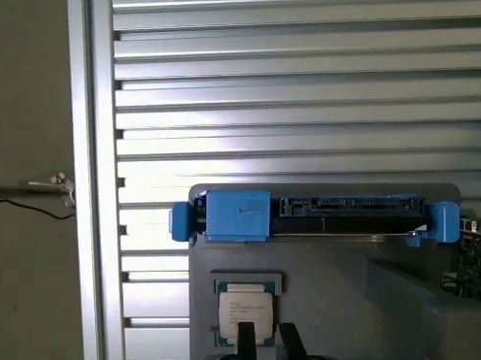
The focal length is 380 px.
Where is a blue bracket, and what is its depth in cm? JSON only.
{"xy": [444, 213], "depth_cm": 14.7}
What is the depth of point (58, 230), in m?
1.164
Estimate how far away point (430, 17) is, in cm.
29.6
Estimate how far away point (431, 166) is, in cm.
30.6
